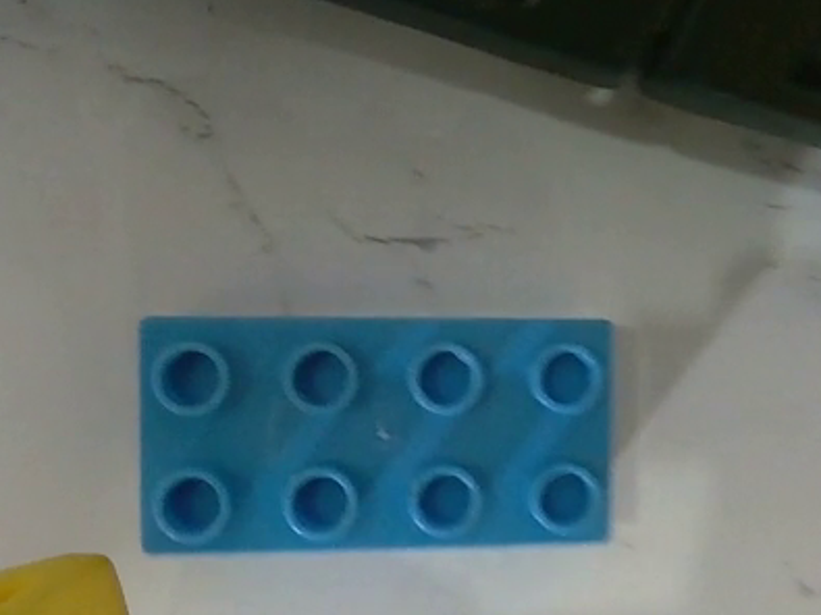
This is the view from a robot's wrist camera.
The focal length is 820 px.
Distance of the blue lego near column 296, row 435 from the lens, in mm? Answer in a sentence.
The z-distance from the camera to the blue lego near column 296, row 435 is 105 mm.

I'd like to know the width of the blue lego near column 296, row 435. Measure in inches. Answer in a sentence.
Width-wise, the blue lego near column 296, row 435 comes in at 1.2 in.

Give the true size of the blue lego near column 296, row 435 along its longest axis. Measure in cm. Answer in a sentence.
Judging from the image, the blue lego near column 296, row 435 is about 6.2 cm long.

